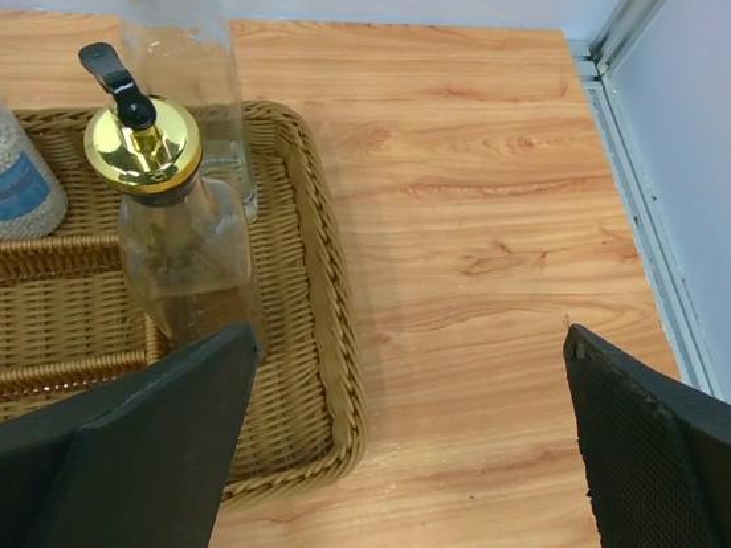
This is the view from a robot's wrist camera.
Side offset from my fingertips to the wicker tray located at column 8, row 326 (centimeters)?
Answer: left 28.6
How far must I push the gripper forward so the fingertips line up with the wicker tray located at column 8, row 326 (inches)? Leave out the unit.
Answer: 5.5
